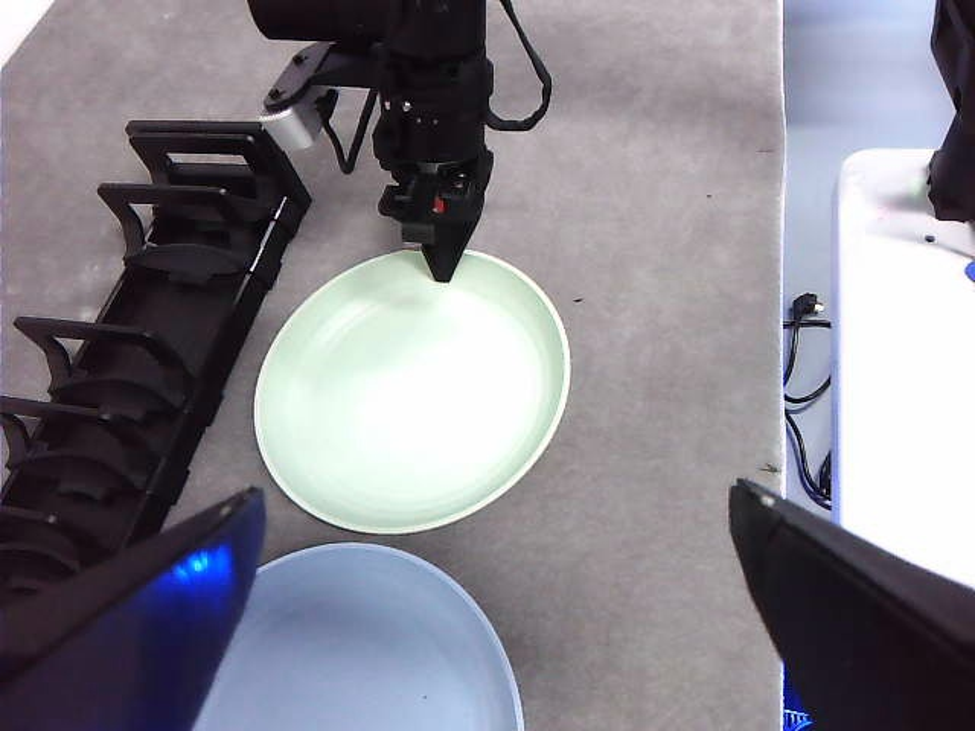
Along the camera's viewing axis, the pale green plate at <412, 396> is 0.45 meters out.
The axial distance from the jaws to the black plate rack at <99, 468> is 0.28 meters.
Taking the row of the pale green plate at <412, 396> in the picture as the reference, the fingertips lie below it.
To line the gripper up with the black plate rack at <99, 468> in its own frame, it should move 0.25 meters left and 0.14 meters down.
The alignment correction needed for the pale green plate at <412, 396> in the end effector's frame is 0.06 meters left and 0.10 meters down.
